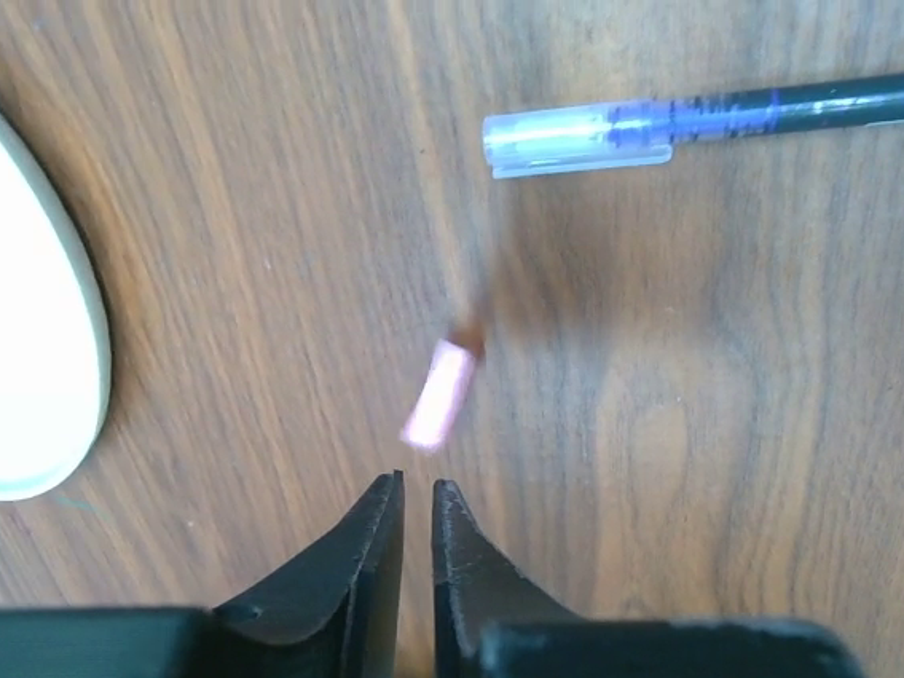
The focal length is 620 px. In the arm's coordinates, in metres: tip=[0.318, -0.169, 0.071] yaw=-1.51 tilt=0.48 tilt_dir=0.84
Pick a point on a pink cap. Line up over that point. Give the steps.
Pink cap: pixel (426, 431)
Where the gripper would land: (485, 383)
Offset right in the image ≈ -0.016 m
Offset up in the image ≈ -0.015 m
Image right, in the arm's axes = (cos(yaw), sin(yaw)) = (cos(-1.51), sin(-1.51)) = (0.061, -0.998)
Image up, in the arm's axes = (-sin(yaw), cos(yaw)) = (0.998, 0.061)
Move = offset right * image right + offset up * image up = -0.016 * (0.061, -0.998) + (-0.015) * (0.998, 0.061) = (-0.016, 0.015) m
Goal = tip + move = (0.318, -0.169) + (-0.016, 0.015) = (0.302, -0.154) m
Distance to move = sqrt((-0.016)^2 + 0.015^2) = 0.022 m
Lined up before the move (within 0.02 m)? 0.022 >= 0.02, so no
